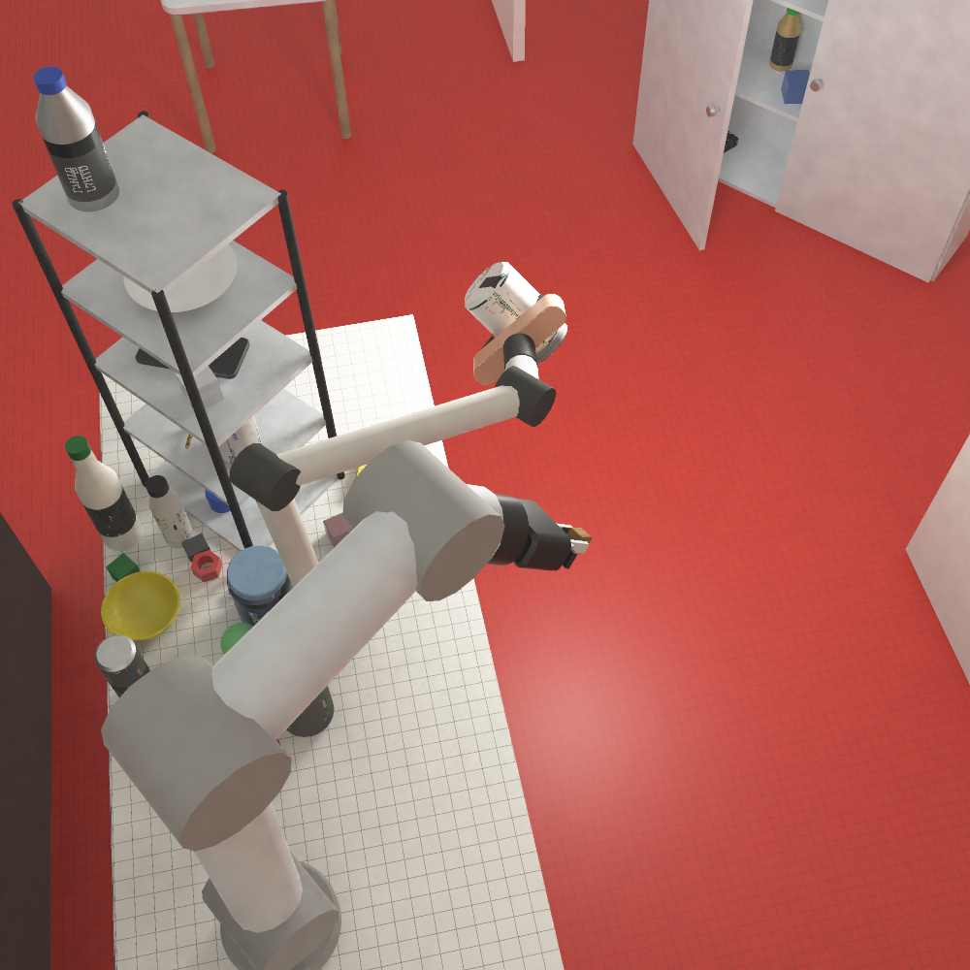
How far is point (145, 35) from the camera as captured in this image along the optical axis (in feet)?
11.664

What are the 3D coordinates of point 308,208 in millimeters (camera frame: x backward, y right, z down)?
(-3122, -473, -744)

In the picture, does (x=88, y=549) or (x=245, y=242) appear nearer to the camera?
(x=88, y=549)

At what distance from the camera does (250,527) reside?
5.744 feet

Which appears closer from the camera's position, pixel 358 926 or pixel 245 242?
pixel 358 926

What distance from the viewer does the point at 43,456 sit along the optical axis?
105.42 inches

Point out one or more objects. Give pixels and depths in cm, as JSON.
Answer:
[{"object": "nut", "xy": [203, 560], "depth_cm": 171.9}, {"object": "can", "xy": [120, 662], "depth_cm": 149.2}]

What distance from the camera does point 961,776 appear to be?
2224mm

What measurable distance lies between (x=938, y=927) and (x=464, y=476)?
1.301 m

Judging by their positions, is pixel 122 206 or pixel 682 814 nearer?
pixel 122 206

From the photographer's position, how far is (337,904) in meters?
1.419

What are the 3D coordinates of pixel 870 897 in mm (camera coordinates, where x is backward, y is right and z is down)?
(-2102, 697, 746)

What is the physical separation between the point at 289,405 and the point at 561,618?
3.079 feet

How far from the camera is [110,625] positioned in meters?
1.649

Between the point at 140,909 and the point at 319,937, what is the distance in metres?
0.252

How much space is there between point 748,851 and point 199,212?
5.004 ft

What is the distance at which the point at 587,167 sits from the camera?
3.195m

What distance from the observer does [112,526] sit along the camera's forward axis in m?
1.685
